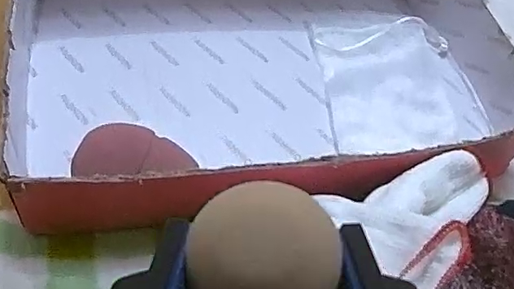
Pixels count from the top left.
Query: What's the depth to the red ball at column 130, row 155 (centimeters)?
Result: about 19.8 cm
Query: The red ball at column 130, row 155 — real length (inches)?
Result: about 1.8 in
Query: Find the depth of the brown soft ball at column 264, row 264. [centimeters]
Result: about 9.5 cm
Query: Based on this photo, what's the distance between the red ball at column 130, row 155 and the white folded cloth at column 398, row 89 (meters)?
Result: about 0.172 m
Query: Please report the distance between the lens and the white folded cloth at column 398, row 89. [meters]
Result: about 0.297 m
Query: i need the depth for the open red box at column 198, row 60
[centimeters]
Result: about 28.5 cm
